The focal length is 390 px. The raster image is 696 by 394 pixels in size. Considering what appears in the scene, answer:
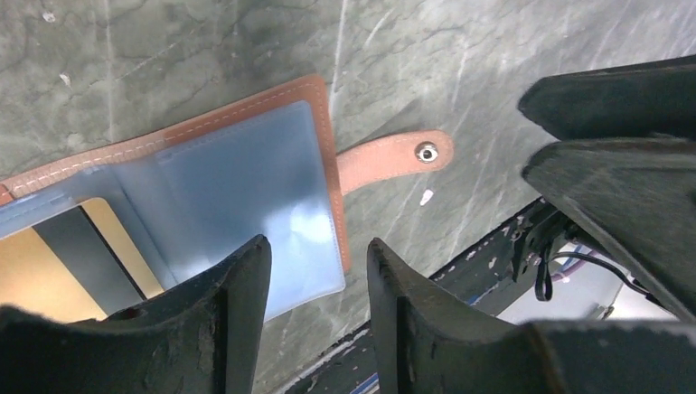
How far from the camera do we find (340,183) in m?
0.175

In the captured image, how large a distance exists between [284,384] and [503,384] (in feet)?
0.700

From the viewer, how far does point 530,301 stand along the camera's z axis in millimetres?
427

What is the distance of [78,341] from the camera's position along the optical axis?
0.042 metres

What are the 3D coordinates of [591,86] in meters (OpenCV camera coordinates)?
(0.076, -0.035, 0.124)

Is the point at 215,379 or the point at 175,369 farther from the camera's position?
the point at 215,379

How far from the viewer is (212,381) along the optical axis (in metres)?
0.082

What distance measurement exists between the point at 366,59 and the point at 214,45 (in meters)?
0.062

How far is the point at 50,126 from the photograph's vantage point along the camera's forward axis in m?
0.103

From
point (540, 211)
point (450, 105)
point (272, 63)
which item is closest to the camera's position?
point (272, 63)

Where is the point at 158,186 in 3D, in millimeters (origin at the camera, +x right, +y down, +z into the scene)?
(-60, -3, 121)

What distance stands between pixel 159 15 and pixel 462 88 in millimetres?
146

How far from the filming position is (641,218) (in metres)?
0.100

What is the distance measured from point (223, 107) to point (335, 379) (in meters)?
0.204

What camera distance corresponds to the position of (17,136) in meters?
0.100

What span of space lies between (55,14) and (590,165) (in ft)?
0.451

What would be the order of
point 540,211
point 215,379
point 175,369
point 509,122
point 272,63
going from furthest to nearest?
point 540,211 > point 509,122 > point 272,63 > point 215,379 > point 175,369

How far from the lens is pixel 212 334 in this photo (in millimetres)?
81

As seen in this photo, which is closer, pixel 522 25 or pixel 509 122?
pixel 522 25

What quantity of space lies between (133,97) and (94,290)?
0.062 meters

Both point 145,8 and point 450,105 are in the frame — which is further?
point 450,105

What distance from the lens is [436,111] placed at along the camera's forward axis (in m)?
0.197

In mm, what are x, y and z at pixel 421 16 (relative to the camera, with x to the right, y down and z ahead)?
(31, -76, 164)
